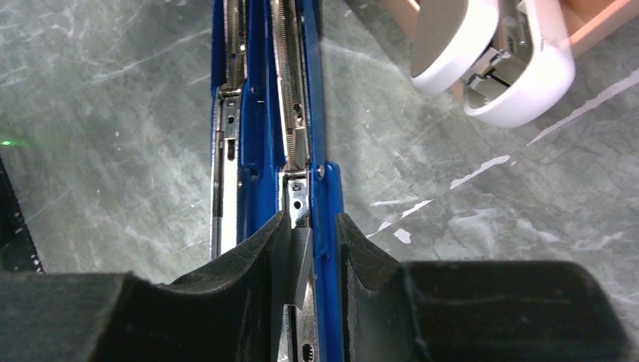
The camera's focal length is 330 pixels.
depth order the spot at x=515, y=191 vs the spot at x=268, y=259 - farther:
spot at x=515, y=191
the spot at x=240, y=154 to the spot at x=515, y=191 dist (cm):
13.6
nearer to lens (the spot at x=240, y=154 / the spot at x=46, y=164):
spot at x=240, y=154
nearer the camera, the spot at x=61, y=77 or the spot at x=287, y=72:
spot at x=287, y=72
